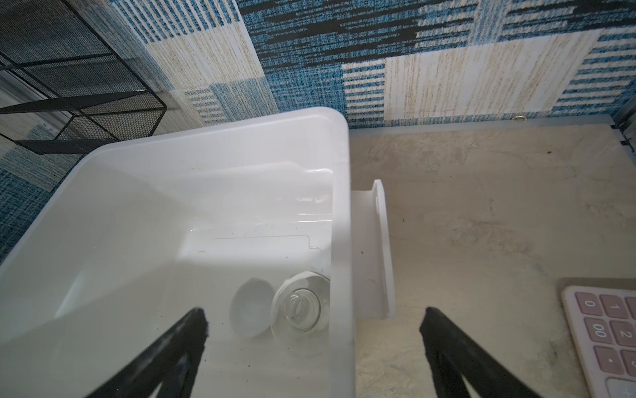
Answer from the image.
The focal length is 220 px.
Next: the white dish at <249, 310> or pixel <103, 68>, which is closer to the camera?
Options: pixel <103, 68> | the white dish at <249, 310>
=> the white dish at <249, 310>
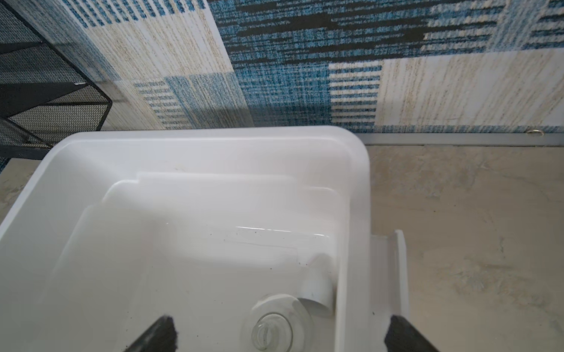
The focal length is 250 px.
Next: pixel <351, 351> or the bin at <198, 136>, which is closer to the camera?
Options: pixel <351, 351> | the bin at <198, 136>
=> pixel <351, 351>
